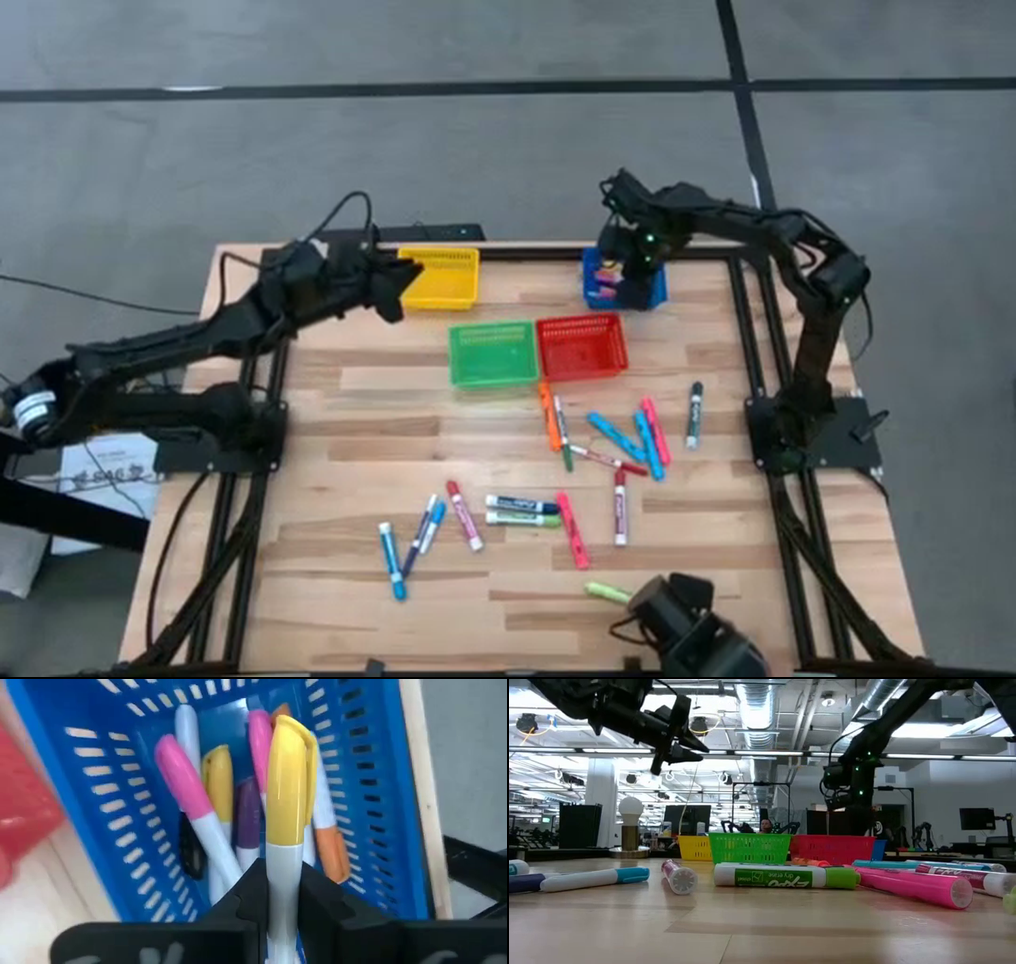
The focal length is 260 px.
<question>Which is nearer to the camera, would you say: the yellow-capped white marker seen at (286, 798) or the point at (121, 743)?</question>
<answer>The yellow-capped white marker seen at (286, 798).</answer>
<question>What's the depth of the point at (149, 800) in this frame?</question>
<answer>~12.7 cm.</answer>
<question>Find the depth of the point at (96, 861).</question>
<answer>~8.7 cm.</answer>
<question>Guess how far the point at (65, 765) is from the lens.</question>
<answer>~8.1 cm.</answer>
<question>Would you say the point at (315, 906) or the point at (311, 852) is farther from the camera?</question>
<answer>The point at (311, 852).</answer>
